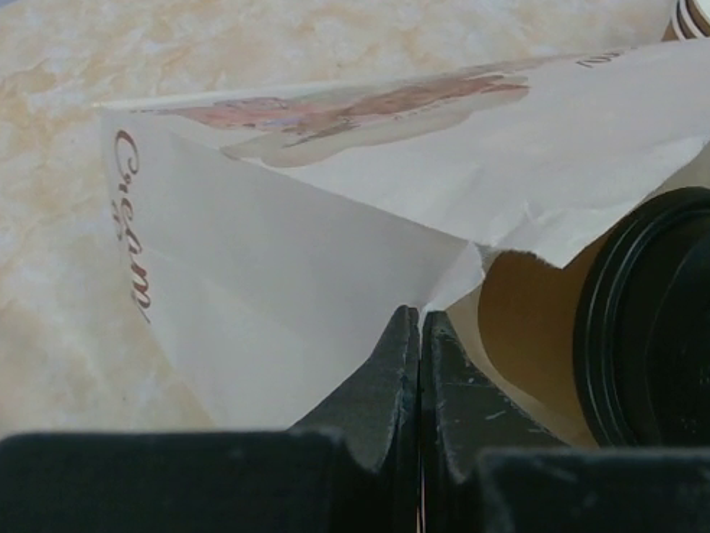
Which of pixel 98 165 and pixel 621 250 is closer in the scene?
pixel 621 250

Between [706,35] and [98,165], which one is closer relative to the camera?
[706,35]

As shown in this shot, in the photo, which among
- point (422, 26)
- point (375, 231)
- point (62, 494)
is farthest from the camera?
point (422, 26)

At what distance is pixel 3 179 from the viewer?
0.465 metres

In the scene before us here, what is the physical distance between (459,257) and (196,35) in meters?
0.451

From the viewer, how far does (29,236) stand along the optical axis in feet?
1.472

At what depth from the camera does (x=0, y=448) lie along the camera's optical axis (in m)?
0.036

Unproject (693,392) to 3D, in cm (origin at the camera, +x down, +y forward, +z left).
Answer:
(3.3, 15.6, -8.9)

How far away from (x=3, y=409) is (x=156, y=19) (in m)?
0.312

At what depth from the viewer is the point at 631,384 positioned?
0.154 meters

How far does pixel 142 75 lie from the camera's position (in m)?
0.497

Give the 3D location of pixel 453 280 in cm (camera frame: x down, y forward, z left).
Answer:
(0.3, 12.7, -2.1)

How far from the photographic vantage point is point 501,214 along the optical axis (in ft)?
0.398

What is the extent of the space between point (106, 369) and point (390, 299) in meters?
0.319

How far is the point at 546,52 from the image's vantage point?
0.502 meters

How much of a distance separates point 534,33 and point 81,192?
376 millimetres

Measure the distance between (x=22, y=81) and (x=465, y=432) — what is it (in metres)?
0.520

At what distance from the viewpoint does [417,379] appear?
4.08 inches

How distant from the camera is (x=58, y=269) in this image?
44.0cm

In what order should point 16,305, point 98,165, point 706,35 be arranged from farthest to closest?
point 98,165 → point 16,305 → point 706,35

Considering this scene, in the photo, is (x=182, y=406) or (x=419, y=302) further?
(x=182, y=406)

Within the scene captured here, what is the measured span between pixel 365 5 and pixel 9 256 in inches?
13.03

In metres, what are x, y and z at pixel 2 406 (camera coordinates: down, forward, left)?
(0.085, 0.407, 0.215)
